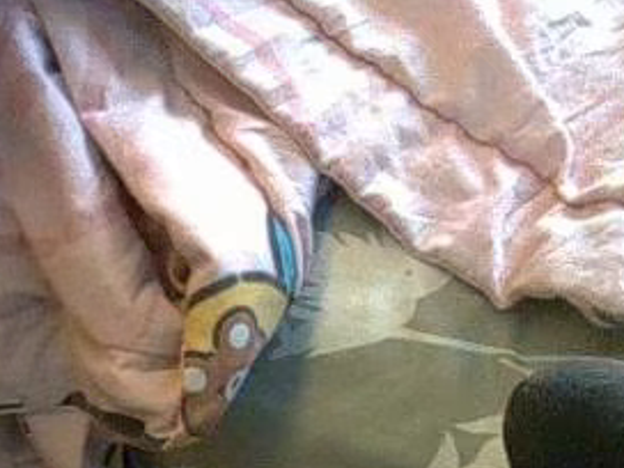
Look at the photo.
Give the depth of the spot at pixel (478, 14) relative to the camera. Report lengths in cm. Answer: 40 cm.
Where in the image do you see the pink cartoon blanket, and how far from the camera (in cm)? If something is missing from the image, reply "absent". Answer: (168, 205), 33 cm
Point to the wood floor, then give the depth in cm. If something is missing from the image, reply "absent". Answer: absent
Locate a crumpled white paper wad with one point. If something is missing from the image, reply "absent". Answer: absent
Is the spot at pixel (51, 191) further away from the camera than the spot at pixel (542, 453)? Answer: Yes.
